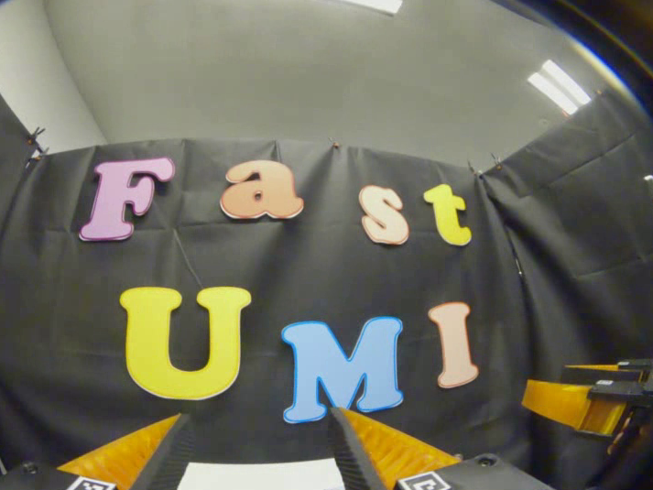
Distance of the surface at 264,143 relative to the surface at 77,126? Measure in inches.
About 65 inches, straight-line.
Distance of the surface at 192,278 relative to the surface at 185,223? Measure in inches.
About 8 inches, straight-line.
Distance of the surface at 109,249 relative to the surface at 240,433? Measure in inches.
About 27 inches, straight-line.
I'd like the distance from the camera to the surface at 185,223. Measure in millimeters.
I'd estimate 785 millimeters.
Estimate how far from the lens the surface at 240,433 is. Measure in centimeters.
55 centimeters from the camera.
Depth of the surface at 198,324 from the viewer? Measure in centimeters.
The surface at 198,324 sits about 66 centimeters away.
